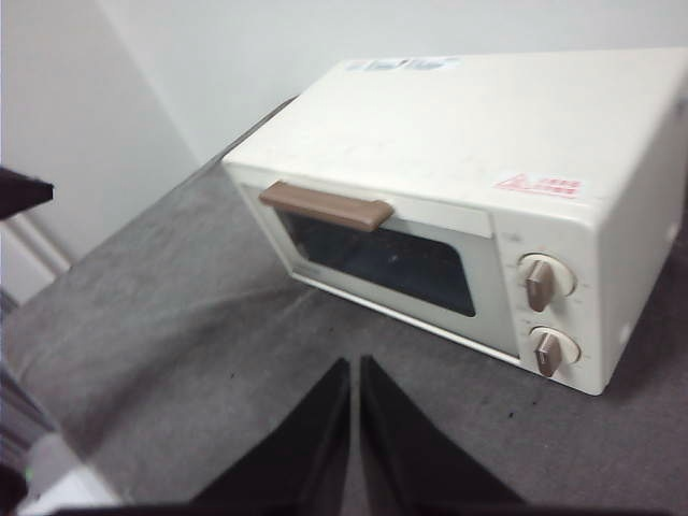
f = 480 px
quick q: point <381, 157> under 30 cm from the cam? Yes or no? No
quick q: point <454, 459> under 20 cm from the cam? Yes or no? Yes
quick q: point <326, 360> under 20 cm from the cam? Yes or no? No
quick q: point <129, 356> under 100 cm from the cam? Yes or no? Yes
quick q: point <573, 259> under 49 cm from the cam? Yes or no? Yes
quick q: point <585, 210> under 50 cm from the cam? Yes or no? Yes
